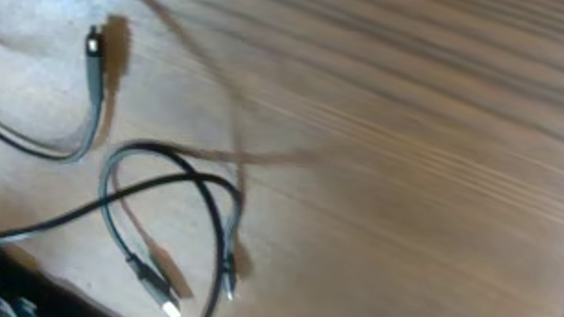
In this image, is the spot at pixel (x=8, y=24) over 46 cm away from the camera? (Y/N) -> N.
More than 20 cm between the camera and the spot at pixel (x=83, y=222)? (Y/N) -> Y.
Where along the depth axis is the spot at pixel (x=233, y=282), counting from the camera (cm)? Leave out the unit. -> 31.7
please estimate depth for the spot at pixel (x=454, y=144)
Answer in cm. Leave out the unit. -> 17.8
